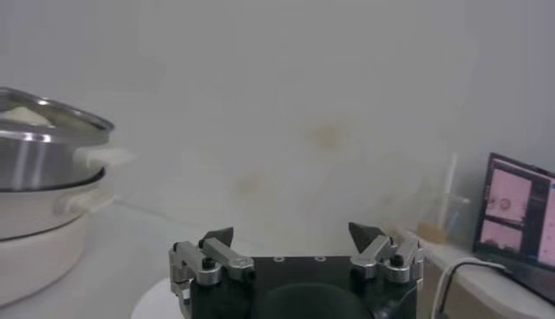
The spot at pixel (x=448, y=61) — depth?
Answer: 0.714 m
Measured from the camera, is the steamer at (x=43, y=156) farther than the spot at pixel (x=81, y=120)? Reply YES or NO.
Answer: NO
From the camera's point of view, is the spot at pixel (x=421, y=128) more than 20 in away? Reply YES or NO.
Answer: YES
